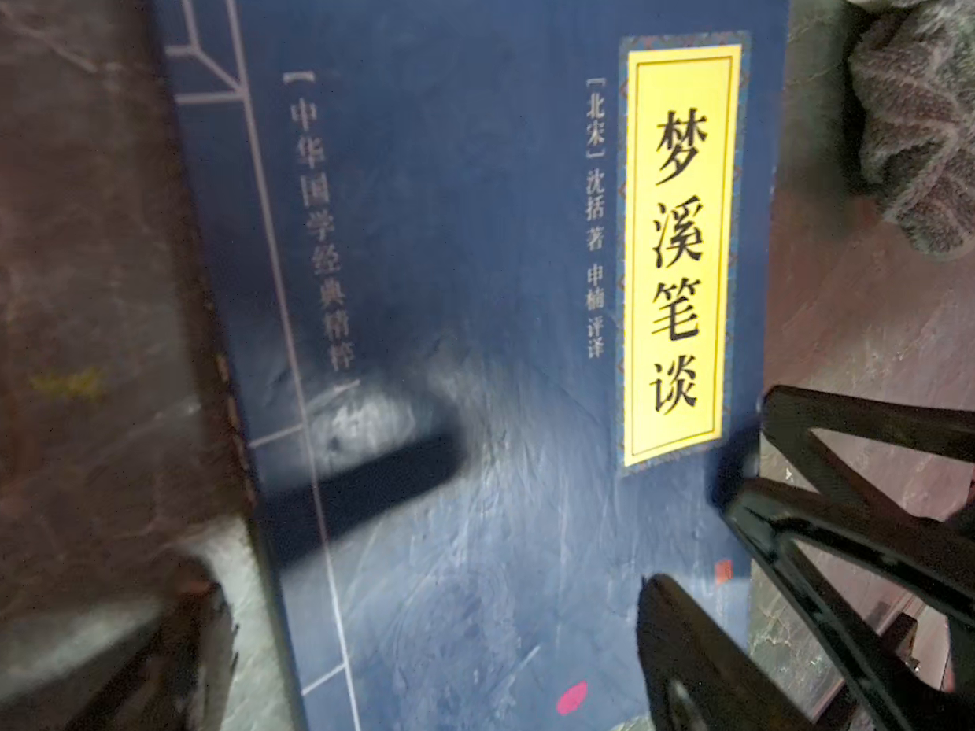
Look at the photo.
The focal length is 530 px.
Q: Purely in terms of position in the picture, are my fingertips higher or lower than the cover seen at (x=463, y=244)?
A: lower
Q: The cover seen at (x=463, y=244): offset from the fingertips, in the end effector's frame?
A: 0.5 centimetres to the right, 5.3 centimetres up, 3.1 centimetres forward
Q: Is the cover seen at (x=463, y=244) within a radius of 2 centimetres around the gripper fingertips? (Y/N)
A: N
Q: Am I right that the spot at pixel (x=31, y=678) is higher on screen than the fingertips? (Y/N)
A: N
